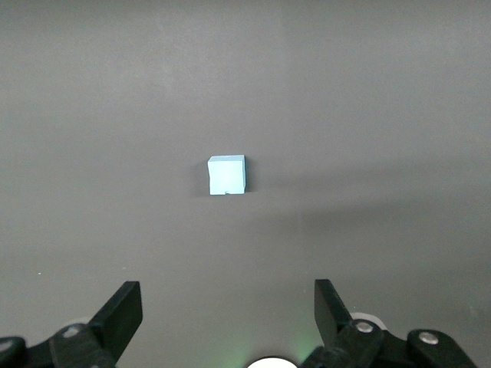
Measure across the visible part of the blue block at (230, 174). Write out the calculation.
True span ~ 6.1 cm
Opposite edges: (210, 175), (245, 174)
Apparent span = sqrt((245 - 210)**2 + (175 - 174)**2) = 35 px
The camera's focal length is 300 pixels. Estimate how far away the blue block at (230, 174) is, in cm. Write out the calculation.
Depth = focal length * true span / apparent span = 300 * 6.1 / 35 = 52.3 cm
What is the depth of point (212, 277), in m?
0.631
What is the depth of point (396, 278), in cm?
62.0
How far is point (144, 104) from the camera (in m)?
0.543
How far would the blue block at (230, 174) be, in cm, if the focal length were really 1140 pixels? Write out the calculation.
Depth = focal length * true span / apparent span = 1140 * 6.1 / 35 = 198.7 cm
